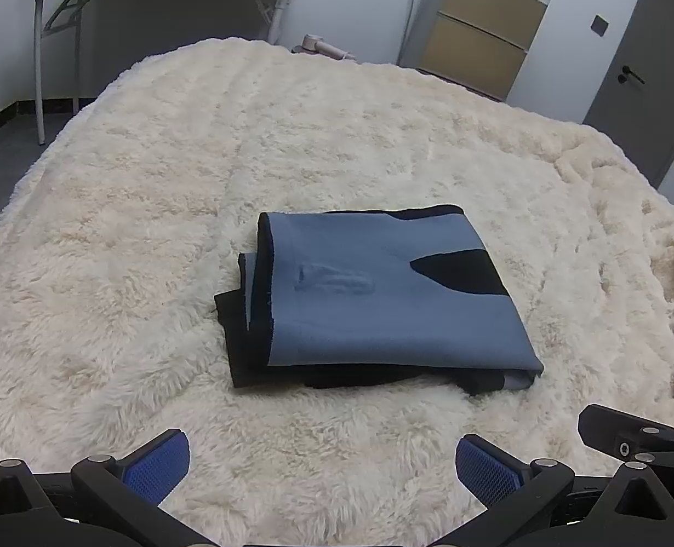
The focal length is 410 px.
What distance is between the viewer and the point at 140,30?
57.47 inches

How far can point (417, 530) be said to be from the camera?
0.194 m

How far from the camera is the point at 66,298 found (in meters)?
0.239

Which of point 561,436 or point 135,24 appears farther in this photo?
point 135,24

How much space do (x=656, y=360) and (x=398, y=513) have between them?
1.175 feet

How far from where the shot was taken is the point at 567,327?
1.149ft

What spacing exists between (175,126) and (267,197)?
19.4 centimetres

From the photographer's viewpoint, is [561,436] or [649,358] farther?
[649,358]

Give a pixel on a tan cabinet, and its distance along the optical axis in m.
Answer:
(479, 22), 1.210 m

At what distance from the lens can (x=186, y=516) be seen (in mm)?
171

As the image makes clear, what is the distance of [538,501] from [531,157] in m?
0.848

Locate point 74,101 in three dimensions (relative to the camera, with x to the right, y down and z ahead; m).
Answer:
(-1.247, -0.905, 1.596)

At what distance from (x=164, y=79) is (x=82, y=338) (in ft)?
1.738

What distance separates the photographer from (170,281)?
28.6cm

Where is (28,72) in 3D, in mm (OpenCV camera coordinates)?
(-1493, -1103, 1453)

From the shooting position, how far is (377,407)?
0.251m

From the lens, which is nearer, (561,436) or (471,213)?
(561,436)

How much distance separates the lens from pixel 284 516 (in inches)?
7.33

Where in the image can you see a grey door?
[666, 60]

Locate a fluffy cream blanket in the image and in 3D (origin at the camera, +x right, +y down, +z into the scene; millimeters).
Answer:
(172, 223), at (-141, -47, 338)
